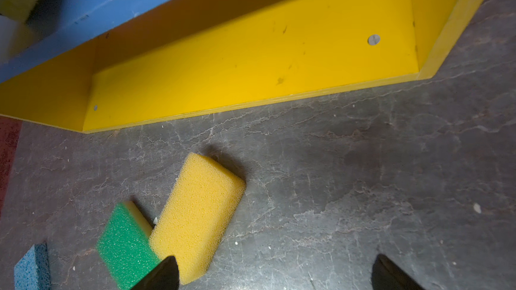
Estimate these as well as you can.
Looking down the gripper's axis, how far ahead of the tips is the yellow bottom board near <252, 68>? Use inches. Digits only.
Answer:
7.0
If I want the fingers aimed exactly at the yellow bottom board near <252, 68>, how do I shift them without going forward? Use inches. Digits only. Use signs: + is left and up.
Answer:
[+0.9, +2.7]
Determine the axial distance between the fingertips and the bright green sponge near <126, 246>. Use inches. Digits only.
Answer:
4.4
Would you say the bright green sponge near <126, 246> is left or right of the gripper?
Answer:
left
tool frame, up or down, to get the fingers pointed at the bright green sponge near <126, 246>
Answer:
down
